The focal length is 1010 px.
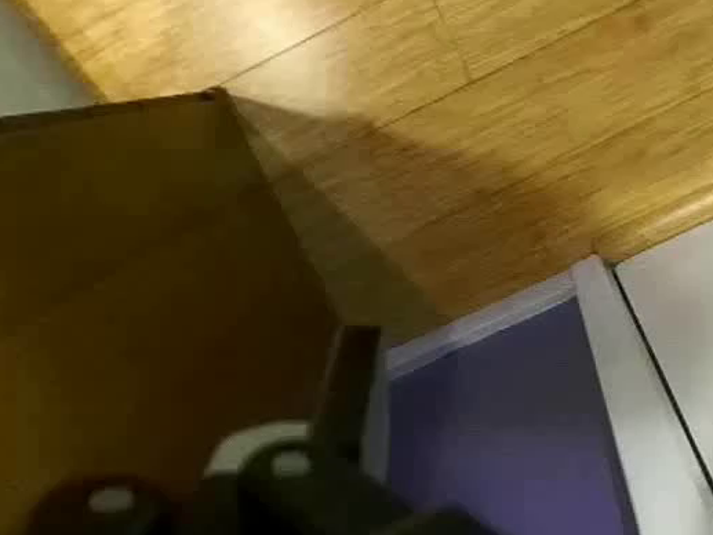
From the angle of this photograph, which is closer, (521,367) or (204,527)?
(204,527)

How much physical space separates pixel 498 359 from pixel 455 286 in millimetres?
240

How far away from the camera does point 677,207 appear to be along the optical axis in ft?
4.169

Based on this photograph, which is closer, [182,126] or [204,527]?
[204,527]

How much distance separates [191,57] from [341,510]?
1.269 meters

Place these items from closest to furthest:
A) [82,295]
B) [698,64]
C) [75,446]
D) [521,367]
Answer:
[75,446] < [82,295] < [521,367] < [698,64]

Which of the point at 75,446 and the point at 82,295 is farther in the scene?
the point at 82,295

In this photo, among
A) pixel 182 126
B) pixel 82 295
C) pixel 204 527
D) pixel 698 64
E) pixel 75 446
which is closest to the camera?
pixel 204 527

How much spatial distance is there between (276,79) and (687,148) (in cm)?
53.4

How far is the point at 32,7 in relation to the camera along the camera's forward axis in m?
1.336

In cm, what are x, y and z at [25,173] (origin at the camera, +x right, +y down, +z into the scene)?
(-24.2, -7.0, 77.8)

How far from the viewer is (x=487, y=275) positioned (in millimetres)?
1333

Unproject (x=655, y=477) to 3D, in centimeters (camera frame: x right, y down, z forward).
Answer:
(19.1, 13.5, 63.1)

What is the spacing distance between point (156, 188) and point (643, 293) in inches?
20.75

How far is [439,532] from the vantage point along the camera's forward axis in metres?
0.096

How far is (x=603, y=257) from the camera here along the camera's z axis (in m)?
1.302

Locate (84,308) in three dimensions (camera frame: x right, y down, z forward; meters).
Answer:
(-0.194, 0.029, 0.757)

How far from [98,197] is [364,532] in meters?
0.802

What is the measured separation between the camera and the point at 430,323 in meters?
1.360

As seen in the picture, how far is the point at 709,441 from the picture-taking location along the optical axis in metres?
0.680

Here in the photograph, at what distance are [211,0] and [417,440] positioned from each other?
2.096ft

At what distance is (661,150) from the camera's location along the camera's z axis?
1259 mm

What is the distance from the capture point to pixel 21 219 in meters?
0.739
